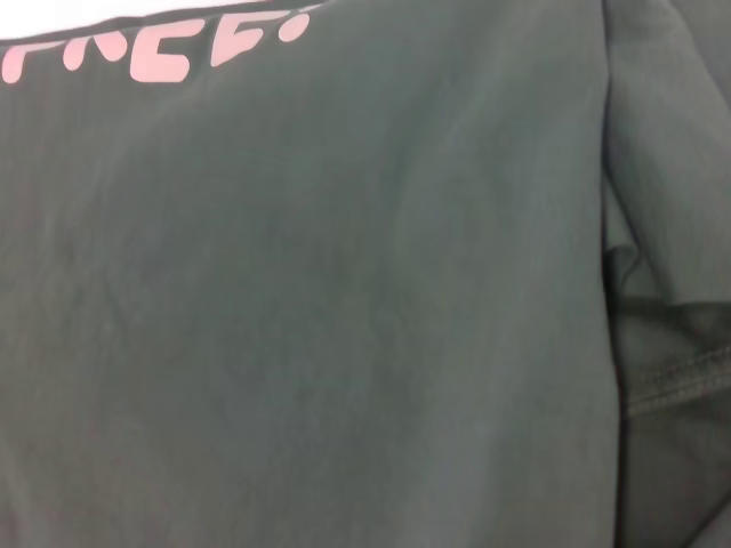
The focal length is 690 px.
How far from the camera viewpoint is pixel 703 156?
0.669ft

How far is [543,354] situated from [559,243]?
33 mm

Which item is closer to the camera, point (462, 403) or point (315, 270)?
point (462, 403)

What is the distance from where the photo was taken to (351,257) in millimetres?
243

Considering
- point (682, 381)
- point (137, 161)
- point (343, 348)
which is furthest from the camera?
point (137, 161)

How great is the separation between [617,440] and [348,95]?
146 millimetres

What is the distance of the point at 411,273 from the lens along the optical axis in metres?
0.23

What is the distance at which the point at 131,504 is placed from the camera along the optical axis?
0.814 feet

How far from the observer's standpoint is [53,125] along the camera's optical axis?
1.060 ft

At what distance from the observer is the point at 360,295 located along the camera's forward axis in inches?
9.15

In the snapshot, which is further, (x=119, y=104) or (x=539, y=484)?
(x=119, y=104)

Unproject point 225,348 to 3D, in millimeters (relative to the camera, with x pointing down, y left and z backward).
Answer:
(27, 54, -254)

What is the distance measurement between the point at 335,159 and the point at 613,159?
0.10 metres

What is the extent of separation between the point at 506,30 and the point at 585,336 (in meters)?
0.10

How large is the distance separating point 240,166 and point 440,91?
0.09m

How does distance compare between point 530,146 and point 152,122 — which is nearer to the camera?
point 530,146

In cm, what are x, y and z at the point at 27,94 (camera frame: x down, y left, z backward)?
(-8.8, 16.7, -33.9)

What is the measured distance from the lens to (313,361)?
9.14 inches

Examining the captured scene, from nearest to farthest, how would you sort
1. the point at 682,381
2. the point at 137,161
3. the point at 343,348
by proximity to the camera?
the point at 682,381 < the point at 343,348 < the point at 137,161

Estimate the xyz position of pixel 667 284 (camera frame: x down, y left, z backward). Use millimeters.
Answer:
(2, -85, -201)

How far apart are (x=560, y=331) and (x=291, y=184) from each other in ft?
0.38

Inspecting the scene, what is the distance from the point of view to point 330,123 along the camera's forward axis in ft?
0.83

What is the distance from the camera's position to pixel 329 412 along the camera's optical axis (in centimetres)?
22.4
